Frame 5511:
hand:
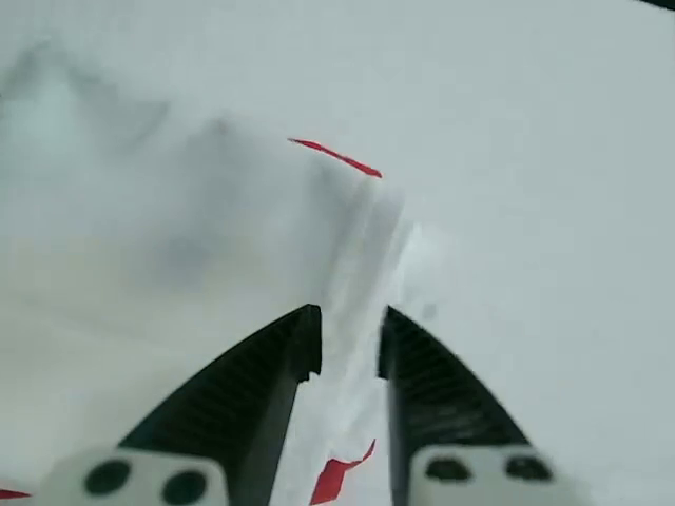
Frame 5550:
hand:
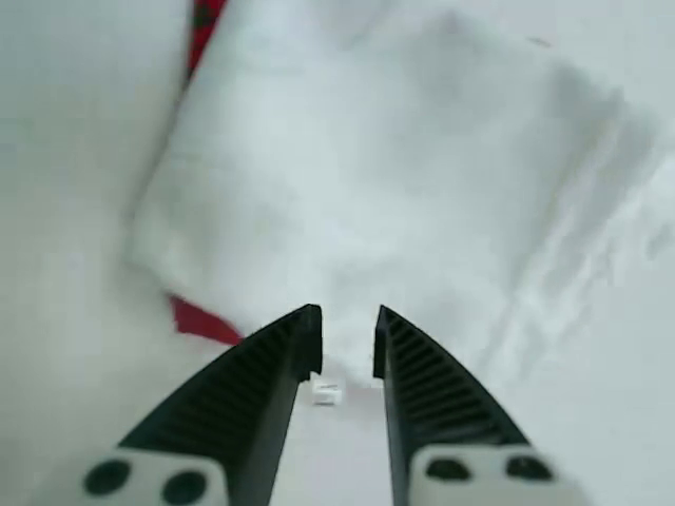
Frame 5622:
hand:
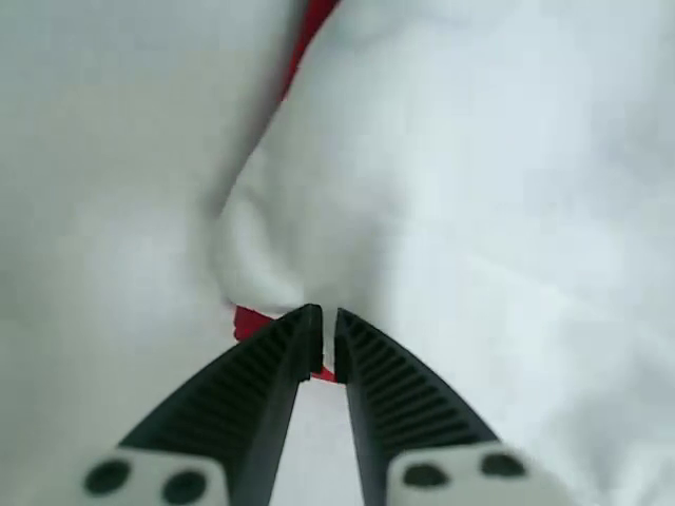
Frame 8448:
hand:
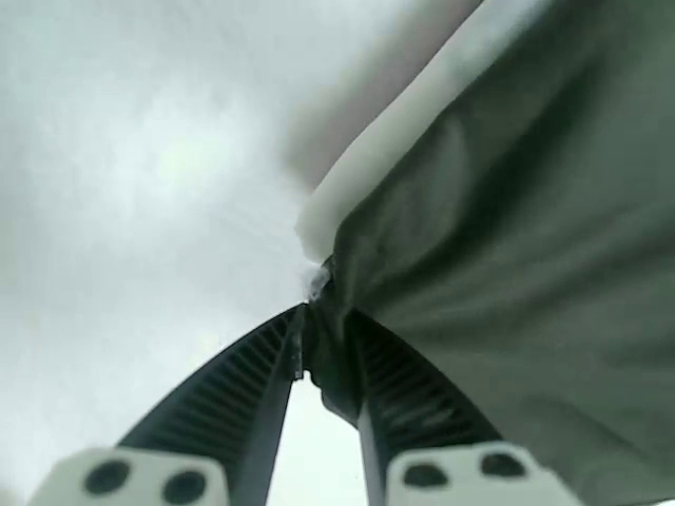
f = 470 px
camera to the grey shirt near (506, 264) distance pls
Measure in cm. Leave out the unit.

17.5

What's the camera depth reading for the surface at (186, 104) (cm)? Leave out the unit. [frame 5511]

21.5

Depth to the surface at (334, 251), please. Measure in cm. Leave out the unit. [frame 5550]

20.5

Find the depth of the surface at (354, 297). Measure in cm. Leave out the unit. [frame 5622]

14.0

